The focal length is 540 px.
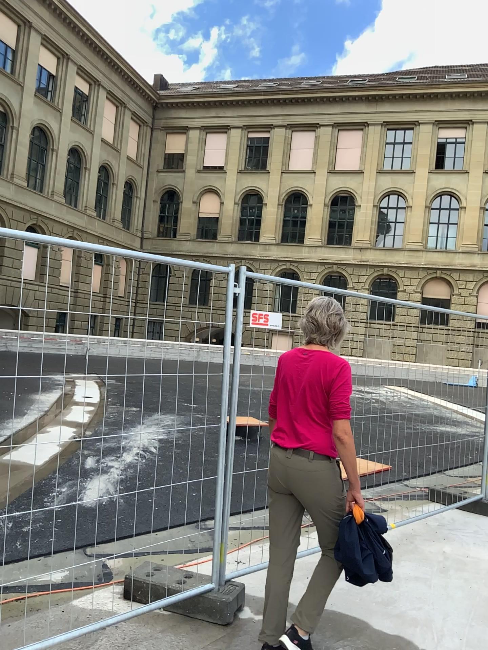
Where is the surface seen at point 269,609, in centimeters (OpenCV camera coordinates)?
(12, 136, 257)

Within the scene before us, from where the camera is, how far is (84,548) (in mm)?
3750

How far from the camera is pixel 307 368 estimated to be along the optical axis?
2574mm

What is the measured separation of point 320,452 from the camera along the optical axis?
2533 millimetres

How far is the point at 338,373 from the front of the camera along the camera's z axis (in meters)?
2.54

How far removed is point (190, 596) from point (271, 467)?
992mm

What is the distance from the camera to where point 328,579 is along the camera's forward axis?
8.69ft

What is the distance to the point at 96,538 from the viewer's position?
380 centimetres

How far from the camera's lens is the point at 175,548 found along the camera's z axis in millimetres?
3887

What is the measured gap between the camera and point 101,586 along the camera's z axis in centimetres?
324

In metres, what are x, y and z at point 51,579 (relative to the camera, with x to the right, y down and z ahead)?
(-1.18, 1.55, 3.28)

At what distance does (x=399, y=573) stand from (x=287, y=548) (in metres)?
1.52

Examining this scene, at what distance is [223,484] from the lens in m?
3.07

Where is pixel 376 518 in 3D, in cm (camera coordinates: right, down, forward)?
(62, 93, 258)
